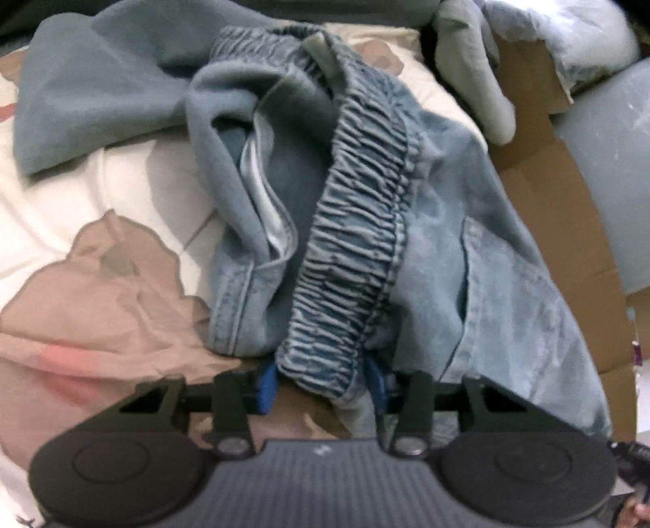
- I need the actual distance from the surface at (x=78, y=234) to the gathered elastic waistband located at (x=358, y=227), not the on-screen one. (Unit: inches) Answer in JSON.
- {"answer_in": 6.2}
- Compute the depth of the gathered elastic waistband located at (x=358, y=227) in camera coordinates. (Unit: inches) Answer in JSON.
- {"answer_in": 4.7}
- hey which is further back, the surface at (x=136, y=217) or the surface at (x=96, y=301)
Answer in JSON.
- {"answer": "surface at (x=136, y=217)"}
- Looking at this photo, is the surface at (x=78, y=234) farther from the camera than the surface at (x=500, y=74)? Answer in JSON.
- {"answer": false}
